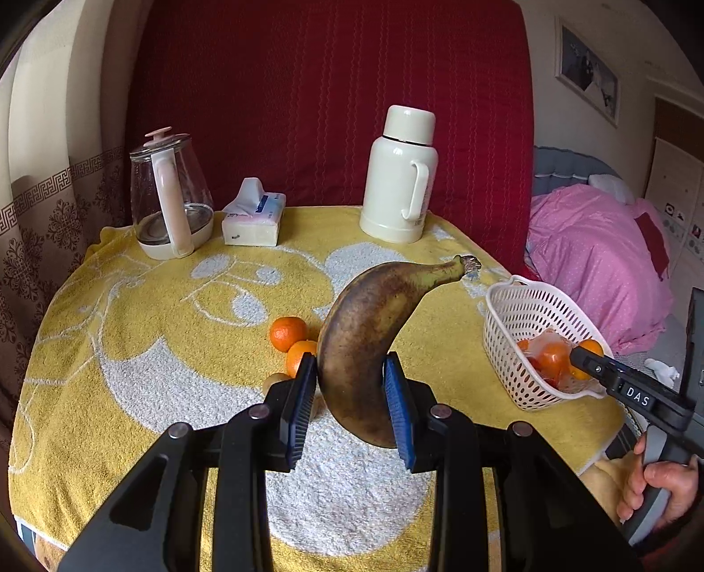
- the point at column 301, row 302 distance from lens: 13 inches
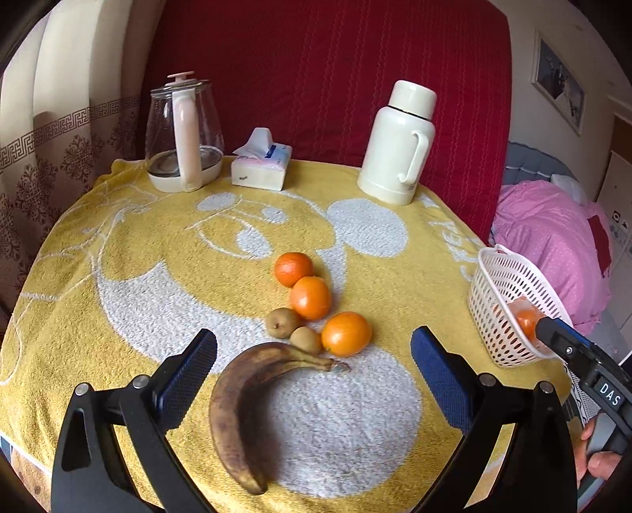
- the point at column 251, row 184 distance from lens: 16 inches
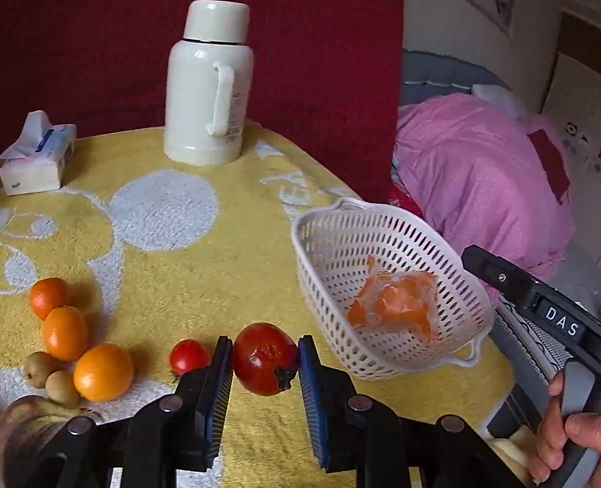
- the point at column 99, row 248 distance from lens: 10 inches
